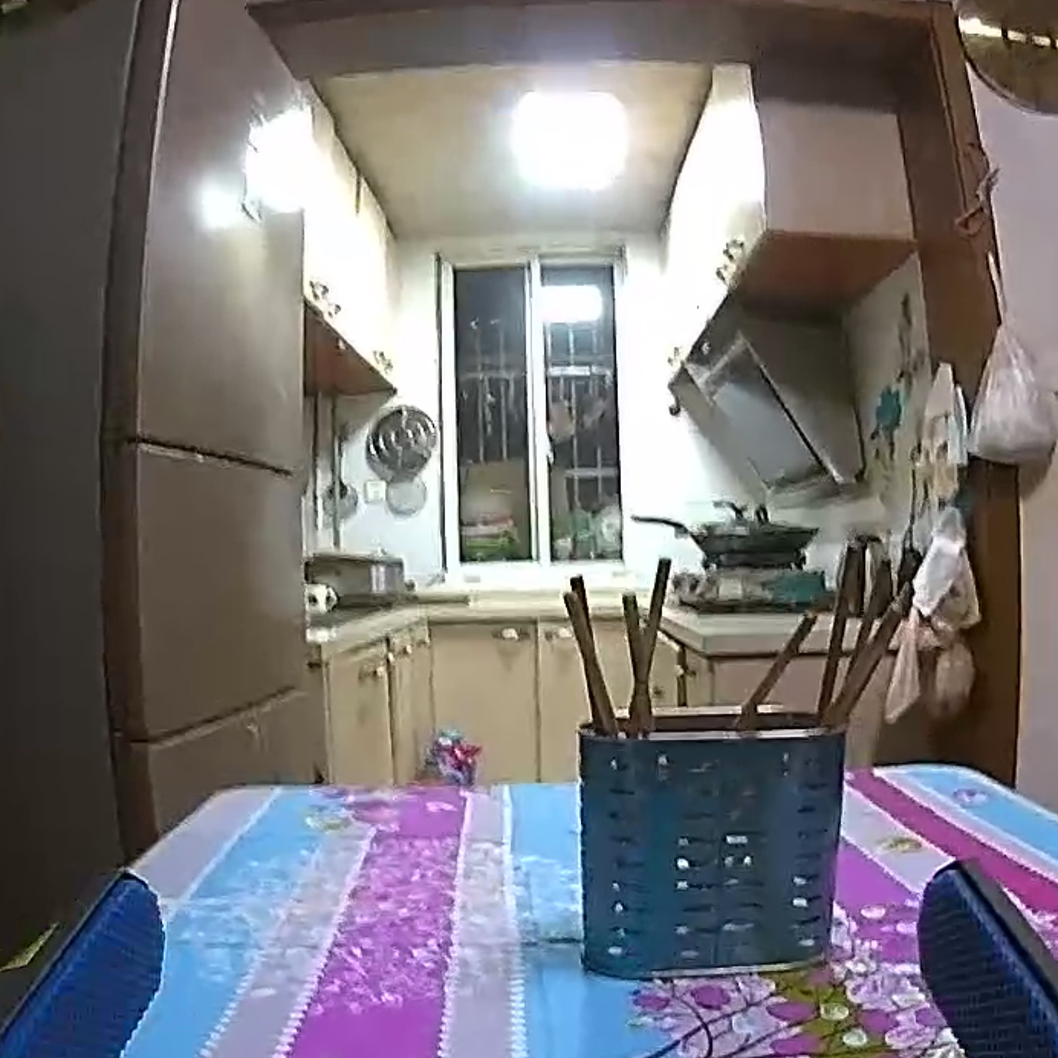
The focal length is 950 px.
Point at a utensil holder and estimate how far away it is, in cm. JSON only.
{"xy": [705, 824], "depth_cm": 49.0}
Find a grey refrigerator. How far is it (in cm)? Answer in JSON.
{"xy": [60, 204], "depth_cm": 101.9}
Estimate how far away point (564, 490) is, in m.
4.001
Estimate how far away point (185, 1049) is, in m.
0.406
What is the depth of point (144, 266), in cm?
100.0
